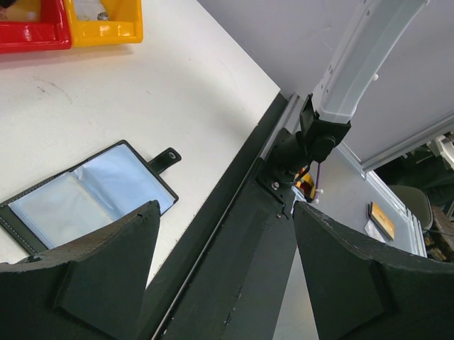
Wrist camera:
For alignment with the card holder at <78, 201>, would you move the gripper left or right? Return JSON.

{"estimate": "left"}

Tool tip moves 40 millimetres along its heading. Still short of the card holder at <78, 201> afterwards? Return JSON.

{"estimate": true}

